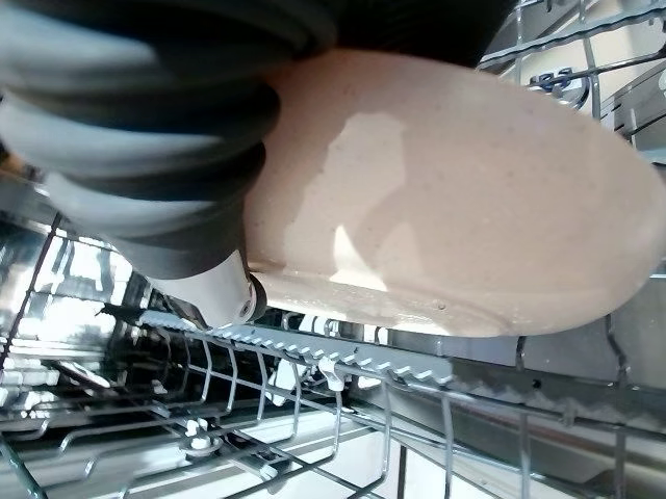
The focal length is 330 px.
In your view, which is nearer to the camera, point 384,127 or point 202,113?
point 202,113

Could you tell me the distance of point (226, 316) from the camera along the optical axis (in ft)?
0.361

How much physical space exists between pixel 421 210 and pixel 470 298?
2.8cm

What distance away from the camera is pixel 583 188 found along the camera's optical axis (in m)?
0.068

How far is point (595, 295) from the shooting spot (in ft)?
0.293

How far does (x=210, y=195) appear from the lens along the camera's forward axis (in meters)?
0.065

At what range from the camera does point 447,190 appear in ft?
0.277

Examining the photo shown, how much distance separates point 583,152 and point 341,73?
0.053 meters

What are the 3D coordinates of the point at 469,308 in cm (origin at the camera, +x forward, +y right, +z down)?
(9.5, 4.4, 1.2)

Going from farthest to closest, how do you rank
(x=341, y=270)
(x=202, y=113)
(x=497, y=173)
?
(x=341, y=270), (x=497, y=173), (x=202, y=113)

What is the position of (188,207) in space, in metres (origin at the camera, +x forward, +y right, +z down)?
(0.065, -0.025, -0.011)

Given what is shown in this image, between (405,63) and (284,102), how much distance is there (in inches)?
1.11

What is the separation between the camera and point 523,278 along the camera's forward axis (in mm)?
90

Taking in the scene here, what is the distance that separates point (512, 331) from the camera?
0.315 feet

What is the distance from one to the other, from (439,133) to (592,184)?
33 millimetres

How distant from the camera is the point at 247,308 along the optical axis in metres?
0.114

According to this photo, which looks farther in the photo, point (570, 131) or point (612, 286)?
point (612, 286)

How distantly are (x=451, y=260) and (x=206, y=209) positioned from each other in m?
0.067

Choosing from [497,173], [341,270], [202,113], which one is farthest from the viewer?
[341,270]

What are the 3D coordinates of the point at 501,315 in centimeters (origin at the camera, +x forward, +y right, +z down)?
(9.6, 5.3, 1.5)

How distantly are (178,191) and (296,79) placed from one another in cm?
3.7

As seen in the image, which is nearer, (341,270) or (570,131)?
(570,131)

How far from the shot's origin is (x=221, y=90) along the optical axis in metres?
0.054
